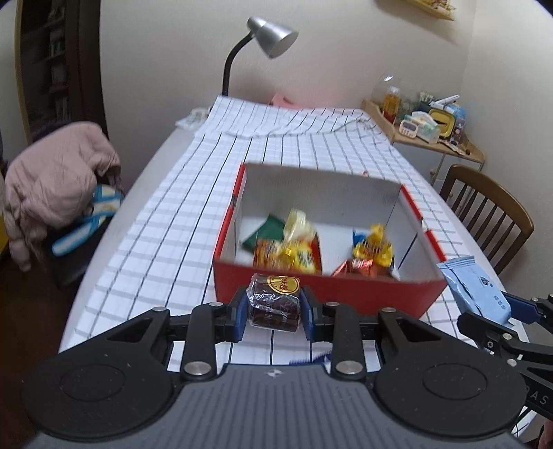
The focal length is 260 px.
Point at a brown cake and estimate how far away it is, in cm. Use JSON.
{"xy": [273, 306], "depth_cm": 14.0}
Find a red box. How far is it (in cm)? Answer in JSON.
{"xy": [324, 293], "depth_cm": 26.0}
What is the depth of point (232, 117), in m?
0.861
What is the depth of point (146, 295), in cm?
31.4
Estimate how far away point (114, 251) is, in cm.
36.4
